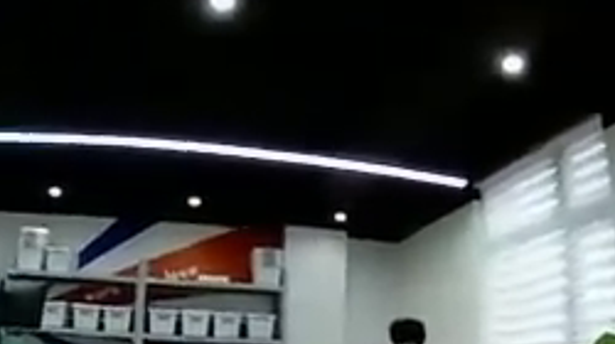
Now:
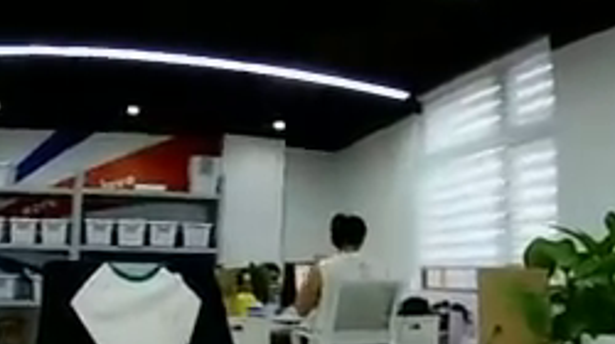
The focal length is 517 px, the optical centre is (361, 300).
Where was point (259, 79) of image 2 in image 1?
[319, 172]
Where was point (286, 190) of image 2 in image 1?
[349, 281]
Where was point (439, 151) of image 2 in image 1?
[499, 237]
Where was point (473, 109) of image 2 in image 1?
[531, 193]
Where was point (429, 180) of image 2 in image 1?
[491, 267]
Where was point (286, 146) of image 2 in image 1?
[348, 237]
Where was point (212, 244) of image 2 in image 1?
[277, 336]
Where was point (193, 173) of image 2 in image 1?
[255, 265]
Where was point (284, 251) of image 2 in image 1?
[348, 343]
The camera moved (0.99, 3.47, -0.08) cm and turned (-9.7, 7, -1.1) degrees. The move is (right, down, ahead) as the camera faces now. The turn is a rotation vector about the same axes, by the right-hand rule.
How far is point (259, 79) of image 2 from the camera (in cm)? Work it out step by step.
Same point in image 1: (319, 172)
Lens distortion: too large to triangulate
Estimated depth: about 458.7 cm
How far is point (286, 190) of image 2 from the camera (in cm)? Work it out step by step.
Same point in image 1: (349, 281)
Lens distortion: small
Corrected for the turn = (349, 281) rotated by (9.7, -7, 1.1) degrees = (285, 190)
Disparity in x = 285 - 286 = -1 px, too small to triangulate
Estimated depth: about 568.4 cm
